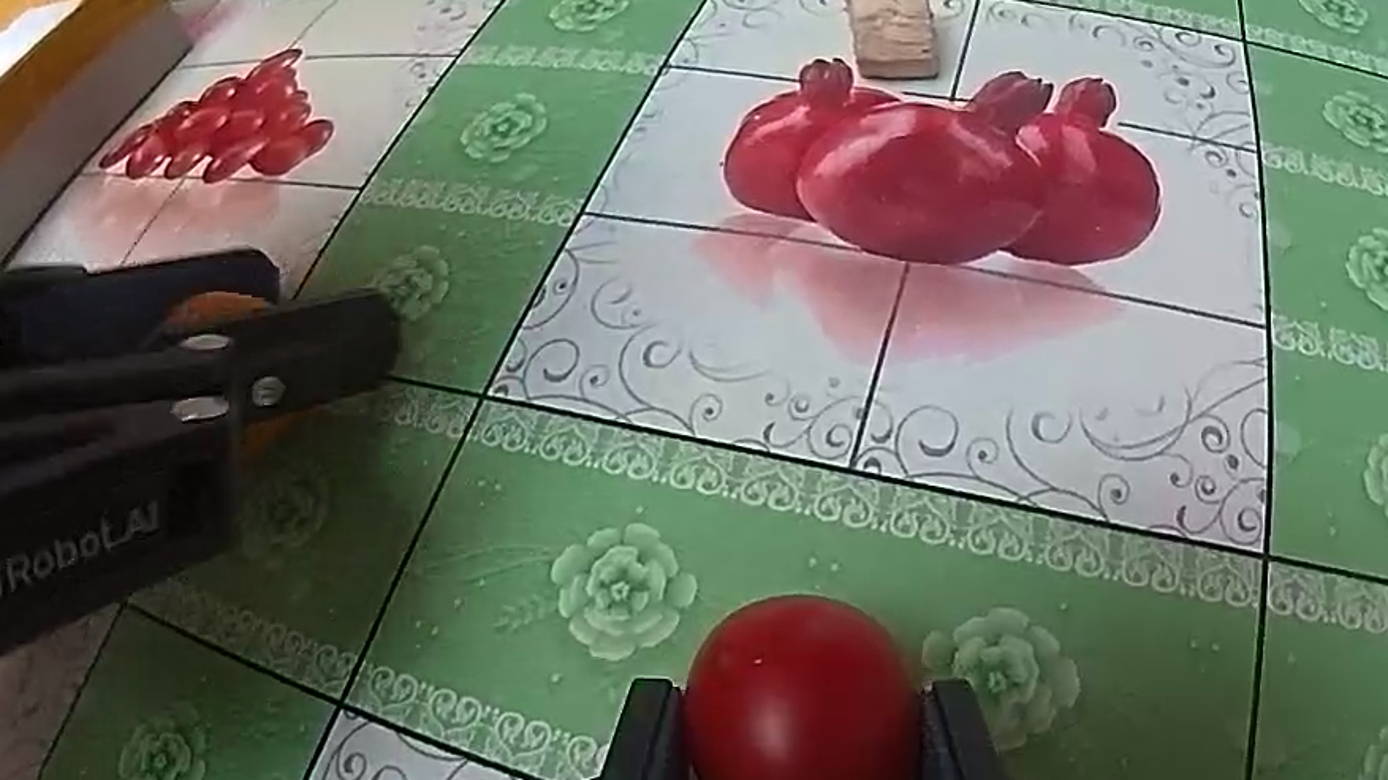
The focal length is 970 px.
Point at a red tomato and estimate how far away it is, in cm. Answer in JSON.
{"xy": [801, 723], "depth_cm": 10.5}
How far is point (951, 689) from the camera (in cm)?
11.4
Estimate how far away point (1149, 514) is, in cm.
14.2
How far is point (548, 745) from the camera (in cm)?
13.2
